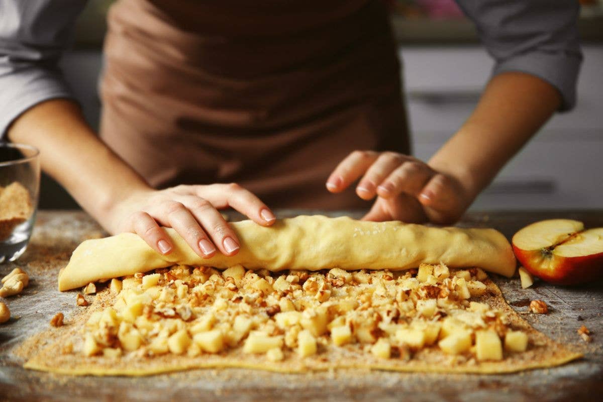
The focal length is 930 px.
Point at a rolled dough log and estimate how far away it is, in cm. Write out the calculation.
Pixel: (301, 247)
Edges: (69, 262), (507, 244)
Apparent size = √((507 - 69)² + (262 - 244)²) = 438 px
Physical size ≈ 34.4 cm
Depth = focal length × physical size / apparent size = 930 × 34.4 / 438 = 73.0 cm
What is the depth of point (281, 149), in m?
0.99
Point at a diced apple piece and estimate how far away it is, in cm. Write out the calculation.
Pixel: (261, 343)
Edges: (243, 345), (282, 340)
Apparent size = √((282 - 243)² + (345 - 340)²) = 39 px
Physical size ≈ 2.6 cm
Depth = focal length × physical size / apparent size = 930 × 2.6 / 39 = 62.0 cm
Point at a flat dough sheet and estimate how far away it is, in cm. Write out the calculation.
Pixel: (328, 359)
Edges: (20, 355), (578, 355)
Apparent size = 578 - 20 = 558 px
Physical size ≈ 36.2 cm
Depth = focal length × physical size / apparent size = 930 × 36.2 / 558 = 60.3 cm
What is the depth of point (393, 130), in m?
1.01
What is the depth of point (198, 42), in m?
0.94
